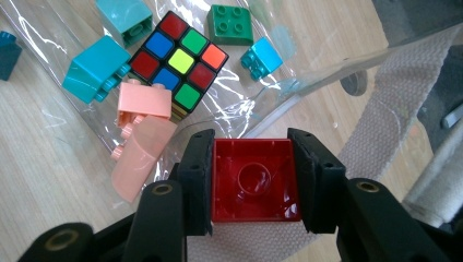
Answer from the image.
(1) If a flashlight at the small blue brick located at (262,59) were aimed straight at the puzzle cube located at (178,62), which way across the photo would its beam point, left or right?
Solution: left
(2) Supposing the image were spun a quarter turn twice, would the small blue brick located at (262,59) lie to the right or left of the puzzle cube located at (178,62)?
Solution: left
